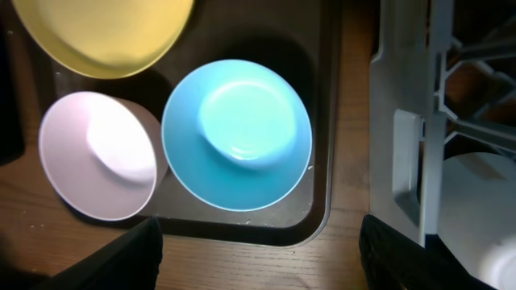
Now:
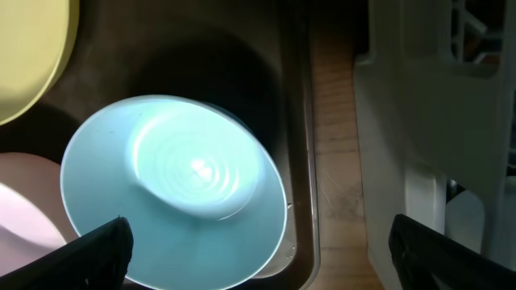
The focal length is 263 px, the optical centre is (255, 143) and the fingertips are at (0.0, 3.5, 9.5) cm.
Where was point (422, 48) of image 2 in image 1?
[403, 40]
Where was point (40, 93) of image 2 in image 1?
[157, 59]
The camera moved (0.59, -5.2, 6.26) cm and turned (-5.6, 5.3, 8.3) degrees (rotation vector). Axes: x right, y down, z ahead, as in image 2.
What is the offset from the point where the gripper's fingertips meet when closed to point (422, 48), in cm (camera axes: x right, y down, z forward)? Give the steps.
In image 1: (403, 40)
Lens distortion: small
Corrected for the turn = (403, 40) rotated by (5.6, -5.3, -8.3) degrees = (361, -4)
Parallax in x = 361 - 422 = -61 px
Pixels from centre = 361 - 255 = 106 px
Depth = (focal length × move right - pixels from centre × move ahead) / parallax = (263 × 0.59 - 106 × 6.26) / (-61) = (155.17 - 663.56) / (-61) = -508.39 / (-61) = 8.3 cm
Right of the camera = (x - centre x) × depth / focal length = (422 - 255) × 8.3 / 263 = 5.3 cm
Down from the camera = (y - centre y) × depth / focal length = (48 - 143) × 8.3 / 263 = -3.0 cm
From the fingertips = (right, down, depth) - fingertips = (5.3, -3.0, 8.3) - (0.0, 3.5, 9.5) = (5.3, -6.5, -1.2) cm
If I closed now, would that point be between the fingertips? no
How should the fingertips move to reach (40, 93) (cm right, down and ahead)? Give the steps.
In image 1: (157, 59)
Lens distortion: small
Corrected for the turn = (157, 59) rotated by (5.6, -5.3, -8.3) degrees = (110, 44)
Parallax in x = 110 - 40 = 70 px
Pixels from centre = 110 - 255 = -145 px
Depth = (focal length × move right - pixels from centre × move ahead) / parallax = (263 × 0.59 - (-145) × 6.26) / 70 = (155.17 - (-907.7)) / 70 = 1062.87 / 70 = 15.2 cm
Right of the camera ≈ -12.6 cm
Down from the camera ≈ -2.9 cm
From the fingertips = (right, down, depth) - fingertips = (-12.6, -2.9, 15.2) - (0.0, 3.5, 9.5) = (-12.6, -6.4, 5.7) cm
If I closed now, would that point be between the fingertips? no
